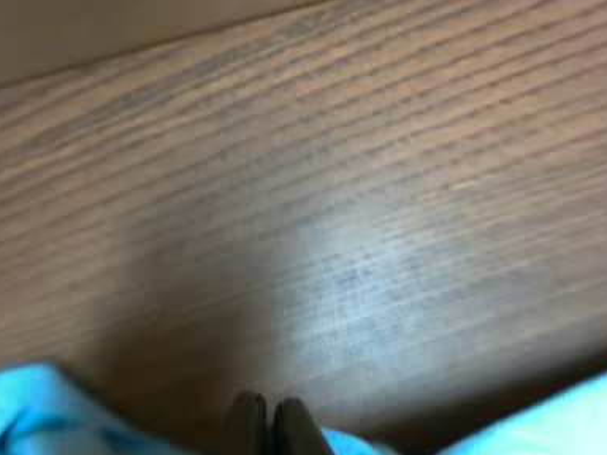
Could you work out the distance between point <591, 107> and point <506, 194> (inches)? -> Around 1.9 in.
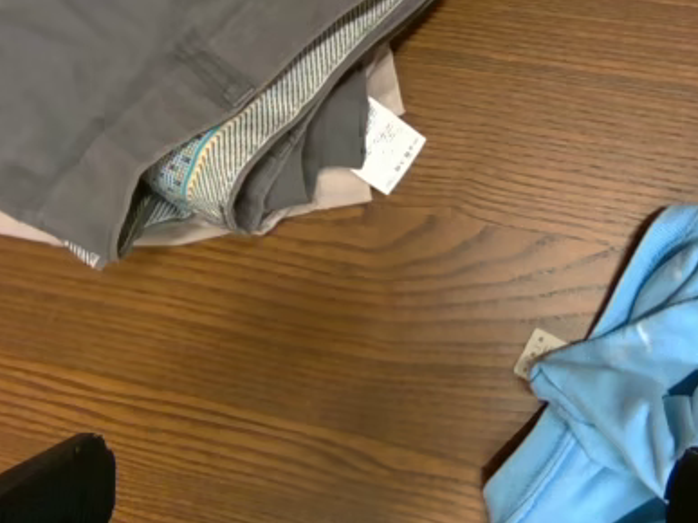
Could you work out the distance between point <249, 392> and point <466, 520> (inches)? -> Around 5.2 in.
